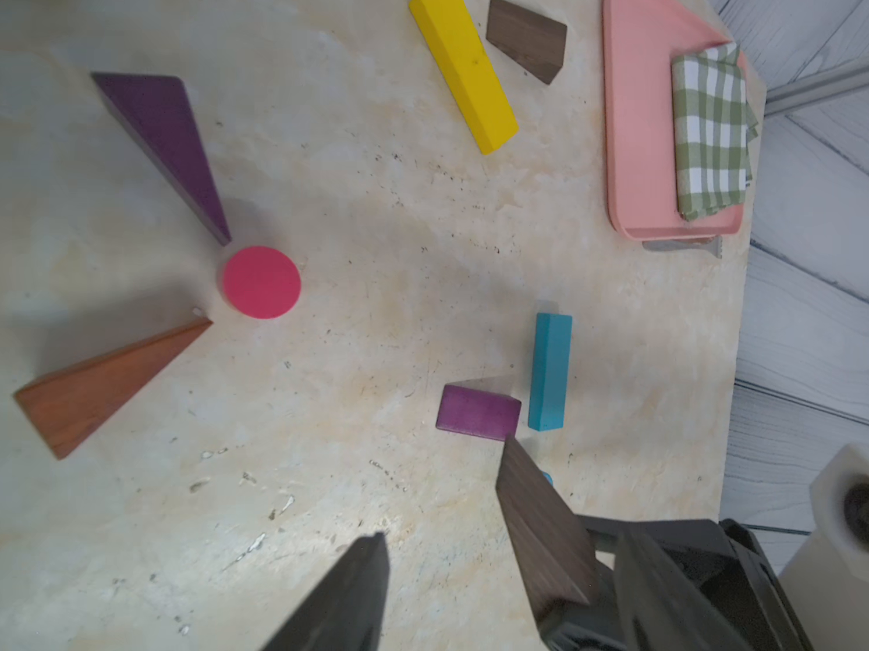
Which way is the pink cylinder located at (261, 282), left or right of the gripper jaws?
Left!

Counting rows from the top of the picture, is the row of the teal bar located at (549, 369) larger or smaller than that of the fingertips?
The row number is smaller for the teal bar located at (549, 369).

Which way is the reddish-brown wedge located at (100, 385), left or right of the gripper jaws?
Left!

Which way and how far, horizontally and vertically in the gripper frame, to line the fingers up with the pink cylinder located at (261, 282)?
Go 100mm to the left and 27mm up.

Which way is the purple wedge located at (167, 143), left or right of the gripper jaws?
Left!

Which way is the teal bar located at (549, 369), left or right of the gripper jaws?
Right!

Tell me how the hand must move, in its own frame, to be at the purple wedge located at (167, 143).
It's 124mm to the left, 79mm up and 100mm forward.

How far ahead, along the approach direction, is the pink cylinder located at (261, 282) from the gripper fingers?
Roughly 98mm ahead of the tips.

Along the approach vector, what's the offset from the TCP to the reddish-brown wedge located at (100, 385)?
56mm more.

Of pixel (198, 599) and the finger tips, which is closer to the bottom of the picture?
Pixel (198, 599) is nearer the bottom of the picture than the finger tips.

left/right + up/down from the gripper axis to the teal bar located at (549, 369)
To center the teal bar located at (549, 369) on the tool axis, the gripper moves 48mm to the right and 86mm down.

